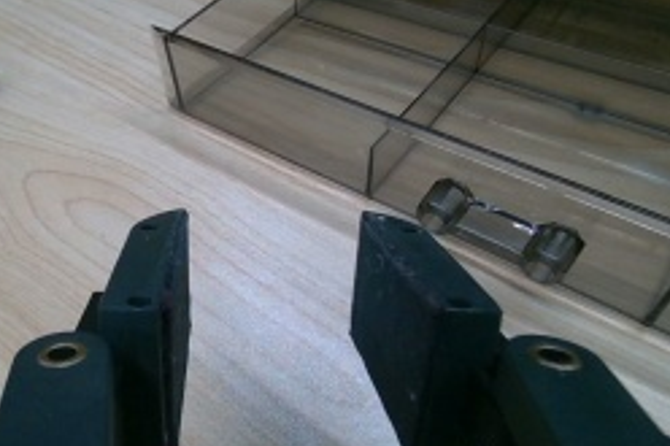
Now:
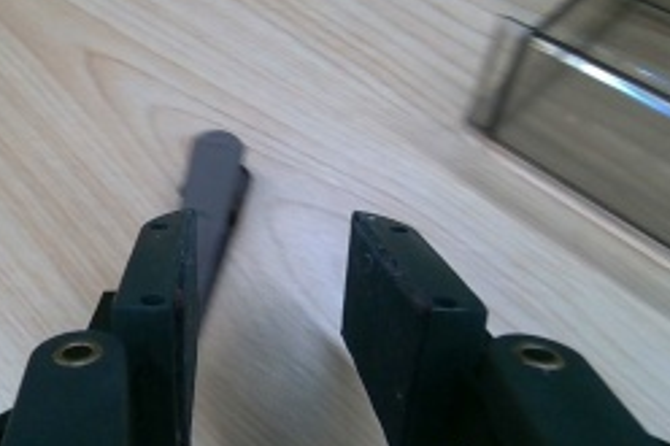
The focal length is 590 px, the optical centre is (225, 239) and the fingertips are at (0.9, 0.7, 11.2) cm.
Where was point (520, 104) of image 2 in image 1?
[196, 86]
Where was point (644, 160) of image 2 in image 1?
[286, 114]
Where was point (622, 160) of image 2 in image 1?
[269, 114]
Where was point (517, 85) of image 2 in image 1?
[177, 71]
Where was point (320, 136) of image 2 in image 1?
[69, 128]
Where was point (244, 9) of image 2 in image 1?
[32, 58]
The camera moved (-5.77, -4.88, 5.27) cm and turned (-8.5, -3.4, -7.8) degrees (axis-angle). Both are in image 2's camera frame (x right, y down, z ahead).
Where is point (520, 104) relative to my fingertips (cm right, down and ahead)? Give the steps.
Same point in image 1: (196, 86)
Lens distortion: small
Corrected for the turn = (196, 86) rotated by (8.5, 3.4, 7.8) degrees = (259, -12)
Disparity in x = 259 − 520 = -261 px
Pixels from centre = 259 − 225 = 34 px
Depth = (focal length × move right − pixels from centre × move ahead) / disparity = (590 × (-5.77) − 34 × 5.27) / (-261) = (-3404.3 − 179.18) / (-261) = -3583.48 / (-261) = 13.7 cm
Right of the camera = (x − centre x) × depth / focal length = (520 − 225) × 13.7 / 590 = 6.8 cm
Down from the camera = (y − centre y) × depth / focal length = (104 − 239) × 13.7 / 590 = -3.1 cm
From the fingertips = (right, down, depth) − fingertips = (6.8, -3.1, 13.7) − (0.9, 0.7, 11.2) = (5.9, -3.8, 2.5) cm
Between the fingers? no
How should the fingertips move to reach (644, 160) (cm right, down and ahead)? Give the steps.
Same point in image 1: (286, 114)
Lens distortion: small
Corrected for the turn = (286, 114) rotated by (8.5, 3.4, 7.8) degrees = (349, 30)
Disparity in x = 349 − 644 = -295 px
Pixels from centre = 349 − 225 = 124 px
Depth = (focal length × move right − pixels from centre × move ahead) / disparity = (590 × (-5.77) − 124 × 5.27) / (-295) = (-3404.3 − 653.48) / (-295) = -4057.78 / (-295) = 13.8 cm
Right of the camera = (x − centre x) × depth / focal length = (644 − 225) × 13.8 / 590 = 9.8 cm
Down from the camera = (y − centre y) × depth / focal length = (160 − 239) × 13.8 / 590 = -1.8 cm
From the fingertips = (right, down, depth) − fingertips = (9.8, -1.8, 13.8) − (0.9, 0.7, 11.2) = (8.9, -2.5, 2.6) cm
Between the fingers? no
